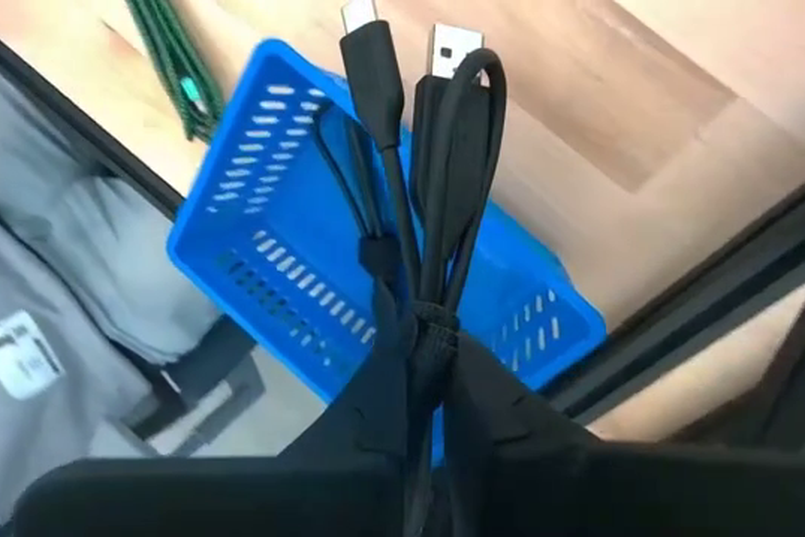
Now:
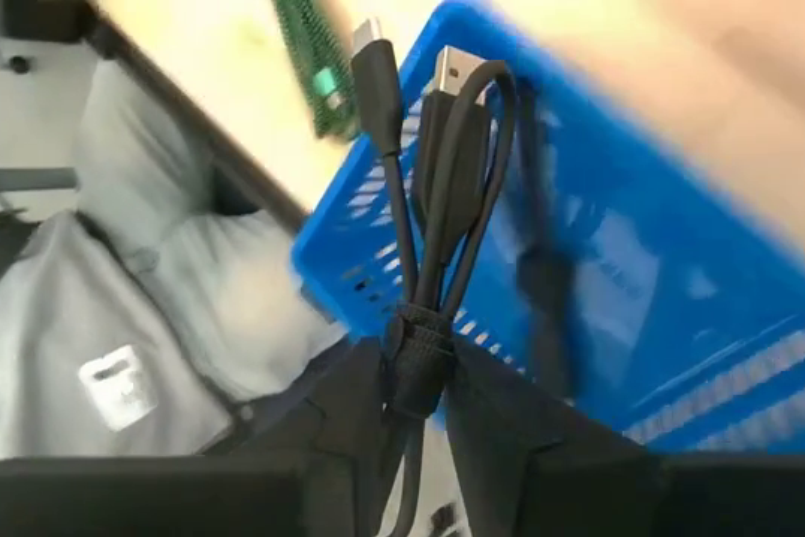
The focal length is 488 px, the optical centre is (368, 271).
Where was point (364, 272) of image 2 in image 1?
[238, 255]
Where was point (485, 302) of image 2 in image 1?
[338, 273]
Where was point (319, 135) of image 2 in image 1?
[190, 136]
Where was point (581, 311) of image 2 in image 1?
hidden
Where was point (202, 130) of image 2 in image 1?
[81, 128]
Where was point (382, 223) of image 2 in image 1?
[251, 212]
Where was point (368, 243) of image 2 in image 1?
[241, 229]
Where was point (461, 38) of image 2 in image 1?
[283, 72]
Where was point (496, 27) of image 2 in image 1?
[305, 67]
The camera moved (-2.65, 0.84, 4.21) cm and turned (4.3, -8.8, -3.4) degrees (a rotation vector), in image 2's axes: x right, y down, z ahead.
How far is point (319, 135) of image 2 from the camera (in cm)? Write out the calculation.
Same point in image 1: (190, 136)
Lens distortion: small
Corrected for the turn = (190, 136) rotated by (-4.3, 8.8, 3.4) degrees = (280, 172)
Parallax in x = 280 - 319 = -39 px
Pixels from centre = 280 - 368 = -88 px
Depth = (focal length · move right - pixels from centre · move ahead) / parallax = (488 · (-2.65) - (-88) · 4.21) / (-39) = (-1293.2 - (-370.48)) / (-39) = -922.72 / (-39) = 23.7 cm
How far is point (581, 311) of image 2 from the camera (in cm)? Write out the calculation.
Same point in image 1: hidden, so can't triangulate
Estimated depth ≈ 19.6 cm
